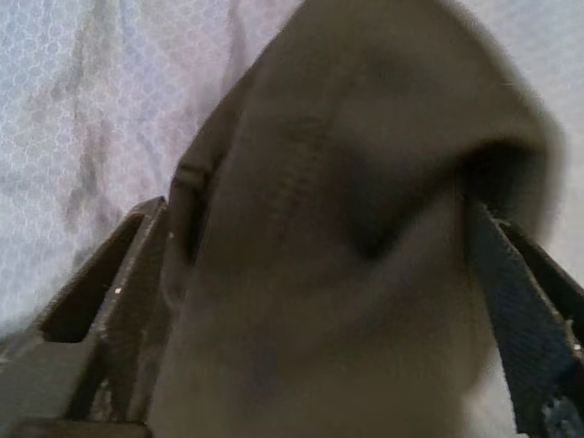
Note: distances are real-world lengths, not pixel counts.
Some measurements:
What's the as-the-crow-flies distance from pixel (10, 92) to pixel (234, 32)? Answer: 121 millimetres
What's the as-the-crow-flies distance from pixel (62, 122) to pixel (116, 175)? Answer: 41 millimetres
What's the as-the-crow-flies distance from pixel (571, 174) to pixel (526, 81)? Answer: 56 millimetres
